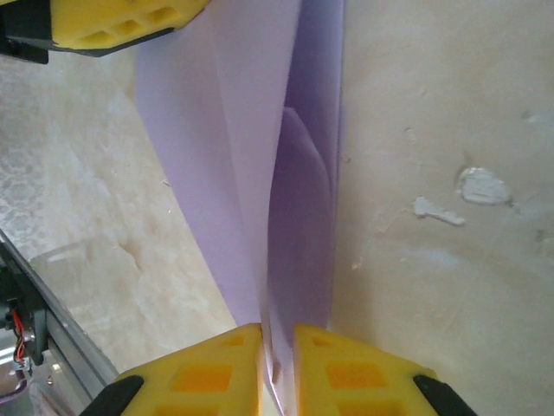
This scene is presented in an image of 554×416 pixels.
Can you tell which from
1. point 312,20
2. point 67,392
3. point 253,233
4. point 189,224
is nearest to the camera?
point 312,20

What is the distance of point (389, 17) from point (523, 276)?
2.31 inches

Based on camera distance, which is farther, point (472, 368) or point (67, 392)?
point (67, 392)

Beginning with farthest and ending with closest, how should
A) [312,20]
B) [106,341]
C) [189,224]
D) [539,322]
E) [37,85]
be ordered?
[37,85] > [106,341] > [189,224] > [312,20] > [539,322]

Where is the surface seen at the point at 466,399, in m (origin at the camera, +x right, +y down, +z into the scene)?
(0.040, 0.040, 0.071)

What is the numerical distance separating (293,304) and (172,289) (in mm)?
72

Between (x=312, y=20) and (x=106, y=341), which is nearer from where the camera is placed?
(x=312, y=20)

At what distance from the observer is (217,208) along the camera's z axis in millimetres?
120

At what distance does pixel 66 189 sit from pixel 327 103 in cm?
22.0

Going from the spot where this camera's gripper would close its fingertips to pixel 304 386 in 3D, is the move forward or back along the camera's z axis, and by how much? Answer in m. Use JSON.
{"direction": "back", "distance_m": 0.030}

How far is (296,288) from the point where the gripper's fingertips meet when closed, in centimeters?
1.5

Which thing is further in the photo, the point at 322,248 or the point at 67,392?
the point at 67,392

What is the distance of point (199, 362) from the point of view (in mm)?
70

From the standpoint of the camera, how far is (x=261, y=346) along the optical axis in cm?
8.1

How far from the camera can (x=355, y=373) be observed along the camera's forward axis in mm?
71

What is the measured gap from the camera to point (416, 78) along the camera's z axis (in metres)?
0.071

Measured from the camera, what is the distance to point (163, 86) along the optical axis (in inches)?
5.27

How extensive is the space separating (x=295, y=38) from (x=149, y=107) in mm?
82

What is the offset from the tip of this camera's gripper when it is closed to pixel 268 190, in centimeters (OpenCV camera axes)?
(-0.3, -4.2, 0.7)

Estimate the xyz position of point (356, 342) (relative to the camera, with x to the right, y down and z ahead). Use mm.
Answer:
(18, 30, 77)

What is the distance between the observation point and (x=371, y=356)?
71 millimetres

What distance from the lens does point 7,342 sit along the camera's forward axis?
14.97 inches

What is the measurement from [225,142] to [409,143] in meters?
0.060

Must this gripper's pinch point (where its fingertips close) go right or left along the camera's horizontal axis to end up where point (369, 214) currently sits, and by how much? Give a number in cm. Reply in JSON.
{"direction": "right", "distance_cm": 2.1}

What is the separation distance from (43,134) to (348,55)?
0.874 feet

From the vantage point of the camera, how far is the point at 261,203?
4.07 inches

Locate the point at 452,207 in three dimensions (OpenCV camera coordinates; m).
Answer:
(0.036, -0.001, 0.069)
